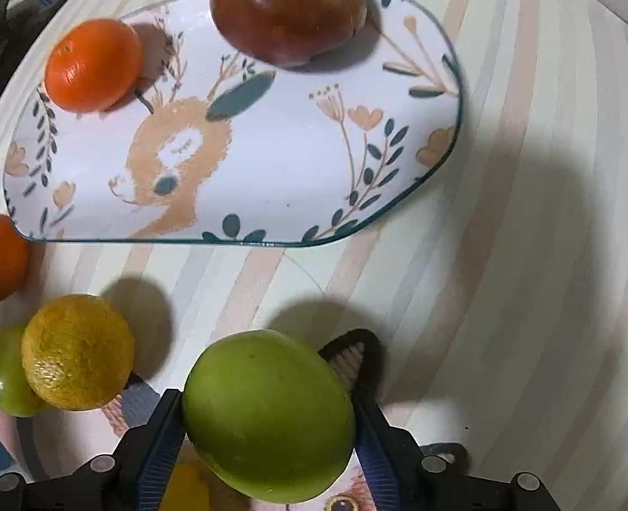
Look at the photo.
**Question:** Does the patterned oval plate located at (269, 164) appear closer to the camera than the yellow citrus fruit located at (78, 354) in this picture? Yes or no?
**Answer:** No

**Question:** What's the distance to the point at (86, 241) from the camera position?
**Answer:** 13.8 centimeters

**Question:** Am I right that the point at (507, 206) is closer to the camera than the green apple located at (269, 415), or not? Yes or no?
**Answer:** No

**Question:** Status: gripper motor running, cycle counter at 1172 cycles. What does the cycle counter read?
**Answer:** The cycle counter reads 1172 cycles.

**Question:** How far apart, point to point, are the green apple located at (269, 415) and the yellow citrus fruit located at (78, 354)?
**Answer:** 8.8 centimeters

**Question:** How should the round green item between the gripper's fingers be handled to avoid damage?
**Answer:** Hold it gently but securely around its sides so it doesn't bruise or slip, and set it down slowly.

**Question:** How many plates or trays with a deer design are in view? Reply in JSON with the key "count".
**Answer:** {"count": 1}

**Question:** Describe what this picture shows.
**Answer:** A black gripper holds a round green fruit above a striped surface, with other fruit nearby and on a white tray decorated with a deer and plants.

